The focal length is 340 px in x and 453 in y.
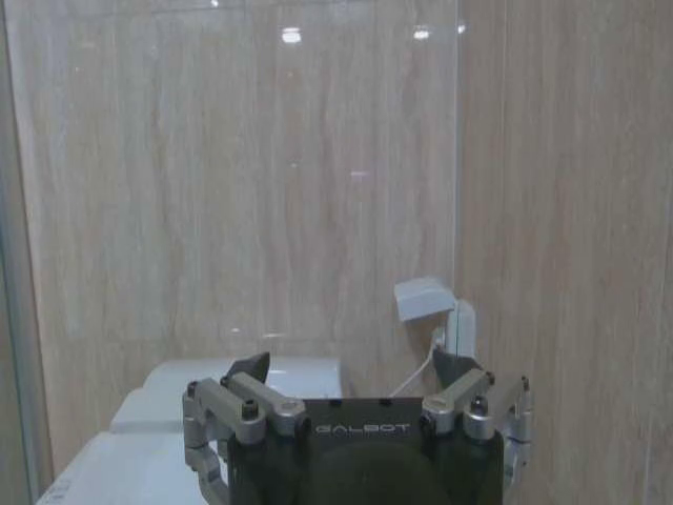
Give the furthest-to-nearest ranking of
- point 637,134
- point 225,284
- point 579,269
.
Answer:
point 225,284
point 579,269
point 637,134

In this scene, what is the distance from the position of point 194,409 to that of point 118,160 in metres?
0.83

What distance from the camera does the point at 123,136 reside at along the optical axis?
0.81m

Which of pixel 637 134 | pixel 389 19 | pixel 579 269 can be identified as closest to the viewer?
pixel 637 134

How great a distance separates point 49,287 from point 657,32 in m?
1.17

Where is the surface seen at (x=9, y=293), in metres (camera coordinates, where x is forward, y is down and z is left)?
(0.827, 0.066, 0.816)

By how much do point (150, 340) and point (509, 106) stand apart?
882 millimetres

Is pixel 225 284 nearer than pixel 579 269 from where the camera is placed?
No

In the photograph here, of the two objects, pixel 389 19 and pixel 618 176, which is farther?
pixel 389 19

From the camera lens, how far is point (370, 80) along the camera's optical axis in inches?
30.69

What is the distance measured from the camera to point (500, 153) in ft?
1.82

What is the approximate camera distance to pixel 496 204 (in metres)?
0.57

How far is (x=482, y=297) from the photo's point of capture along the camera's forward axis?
0.64 meters

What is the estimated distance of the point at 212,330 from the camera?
847mm

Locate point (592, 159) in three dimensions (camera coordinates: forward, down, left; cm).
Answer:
(33.9, -7.5, -25.5)

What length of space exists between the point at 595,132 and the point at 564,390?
0.21m

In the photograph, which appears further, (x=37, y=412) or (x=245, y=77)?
(x=37, y=412)

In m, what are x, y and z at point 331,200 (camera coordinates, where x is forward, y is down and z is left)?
(0.804, -0.102, 0.020)

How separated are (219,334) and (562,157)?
2.488 ft

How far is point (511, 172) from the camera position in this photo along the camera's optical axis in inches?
20.39

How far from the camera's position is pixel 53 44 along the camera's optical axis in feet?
2.61

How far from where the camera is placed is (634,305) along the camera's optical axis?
28.6 centimetres

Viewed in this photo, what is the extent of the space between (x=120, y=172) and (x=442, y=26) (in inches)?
31.77
